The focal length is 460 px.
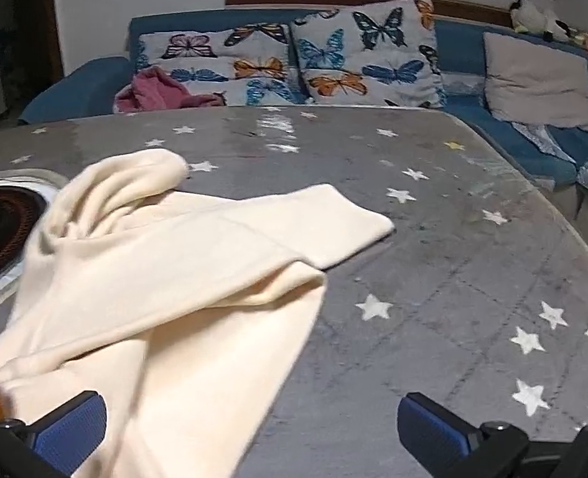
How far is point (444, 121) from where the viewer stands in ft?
1.985

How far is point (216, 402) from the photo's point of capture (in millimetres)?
207

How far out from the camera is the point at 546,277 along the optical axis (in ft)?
1.022

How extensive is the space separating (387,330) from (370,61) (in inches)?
66.51

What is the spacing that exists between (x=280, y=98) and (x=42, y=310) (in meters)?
1.499

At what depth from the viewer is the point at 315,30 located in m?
1.726

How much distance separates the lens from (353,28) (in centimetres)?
171.8

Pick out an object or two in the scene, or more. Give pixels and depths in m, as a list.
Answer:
- worktop (468, 258): 0.328 m
- cream garment (157, 289): 0.233 m

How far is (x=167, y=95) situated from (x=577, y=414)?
5.018ft

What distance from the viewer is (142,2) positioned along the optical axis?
1.773m

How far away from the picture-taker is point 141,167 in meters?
0.371

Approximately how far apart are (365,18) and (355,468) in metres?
1.838

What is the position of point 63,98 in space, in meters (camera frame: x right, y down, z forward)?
(-0.685, -0.445, 1.242)

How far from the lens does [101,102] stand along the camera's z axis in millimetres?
1377

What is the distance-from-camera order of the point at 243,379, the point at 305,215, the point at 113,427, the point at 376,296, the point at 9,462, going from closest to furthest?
the point at 9,462
the point at 113,427
the point at 243,379
the point at 376,296
the point at 305,215

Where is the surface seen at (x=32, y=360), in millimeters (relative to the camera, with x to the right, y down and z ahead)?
(-112, 50, 172)

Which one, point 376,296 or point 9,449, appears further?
point 376,296

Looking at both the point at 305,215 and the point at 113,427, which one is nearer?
the point at 113,427
